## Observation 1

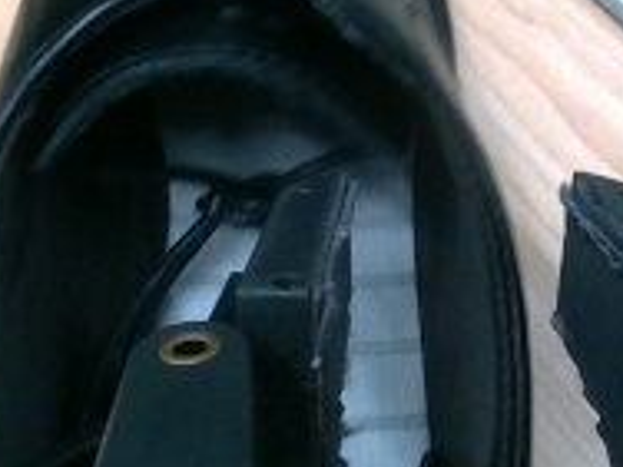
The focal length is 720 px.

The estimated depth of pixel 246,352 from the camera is 71 millimeters.
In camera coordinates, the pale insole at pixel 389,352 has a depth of 183 millimeters.
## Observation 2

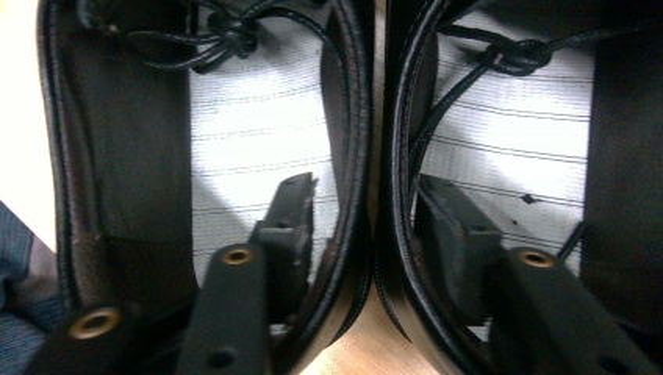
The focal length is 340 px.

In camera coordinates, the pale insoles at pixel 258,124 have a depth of 168 millimeters.
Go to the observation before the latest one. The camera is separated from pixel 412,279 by 187 millimeters.
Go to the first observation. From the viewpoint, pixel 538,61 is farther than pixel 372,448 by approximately 44 millimeters.
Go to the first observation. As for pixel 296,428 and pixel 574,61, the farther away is pixel 574,61.
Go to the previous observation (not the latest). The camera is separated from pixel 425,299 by 181 millimeters.
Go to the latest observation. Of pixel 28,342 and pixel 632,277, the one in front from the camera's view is pixel 632,277.
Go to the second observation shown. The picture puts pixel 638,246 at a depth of 113 millimeters.
